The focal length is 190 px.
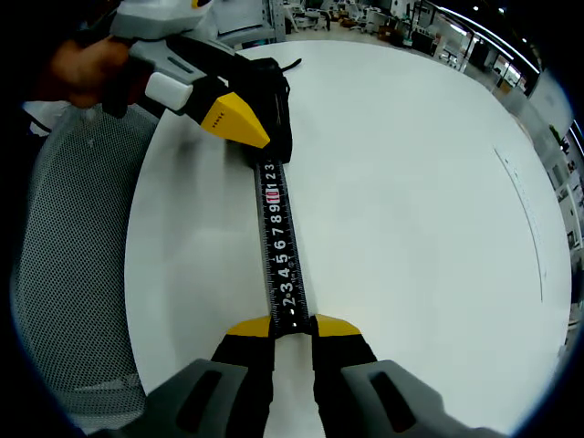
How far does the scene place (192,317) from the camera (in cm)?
12.6

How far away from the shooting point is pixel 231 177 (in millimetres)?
169

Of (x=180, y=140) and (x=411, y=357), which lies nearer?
(x=411, y=357)

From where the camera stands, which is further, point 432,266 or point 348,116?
point 348,116

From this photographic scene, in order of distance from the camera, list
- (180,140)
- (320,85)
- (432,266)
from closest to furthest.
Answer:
(432,266)
(180,140)
(320,85)

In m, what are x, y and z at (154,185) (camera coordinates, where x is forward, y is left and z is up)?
(0.175, 0.159, 0.046)

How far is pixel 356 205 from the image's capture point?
0.499 feet

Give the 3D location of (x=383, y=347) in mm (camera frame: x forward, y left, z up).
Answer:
(111, -67, -90)

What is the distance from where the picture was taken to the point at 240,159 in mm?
176

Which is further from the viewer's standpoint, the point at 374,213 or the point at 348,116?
the point at 348,116

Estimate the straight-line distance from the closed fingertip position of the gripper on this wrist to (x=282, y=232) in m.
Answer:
0.059

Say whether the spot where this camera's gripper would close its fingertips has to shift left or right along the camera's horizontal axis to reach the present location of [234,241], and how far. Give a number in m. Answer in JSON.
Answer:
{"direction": "left", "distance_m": 0.050}

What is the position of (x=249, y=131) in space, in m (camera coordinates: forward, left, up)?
(0.117, 0.030, 0.064)

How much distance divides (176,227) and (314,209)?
12.5 cm

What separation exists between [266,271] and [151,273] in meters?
0.115

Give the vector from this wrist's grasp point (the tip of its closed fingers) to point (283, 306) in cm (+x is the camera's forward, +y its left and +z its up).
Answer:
(-1.1, 1.1, 1.1)

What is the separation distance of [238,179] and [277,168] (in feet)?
0.128

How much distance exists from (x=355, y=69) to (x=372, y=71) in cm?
3.5

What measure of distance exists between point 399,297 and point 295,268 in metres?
0.084

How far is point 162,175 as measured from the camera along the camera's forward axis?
17.9cm

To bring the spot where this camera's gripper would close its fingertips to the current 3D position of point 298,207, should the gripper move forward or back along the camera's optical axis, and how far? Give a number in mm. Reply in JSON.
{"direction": "forward", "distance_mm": 29}

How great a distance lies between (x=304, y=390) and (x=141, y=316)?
6.16 inches

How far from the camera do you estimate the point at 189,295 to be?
132mm

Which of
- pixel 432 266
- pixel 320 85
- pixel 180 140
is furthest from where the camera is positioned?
pixel 320 85

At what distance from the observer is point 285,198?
145 mm

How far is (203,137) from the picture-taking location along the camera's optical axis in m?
0.194

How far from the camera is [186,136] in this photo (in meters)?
0.199
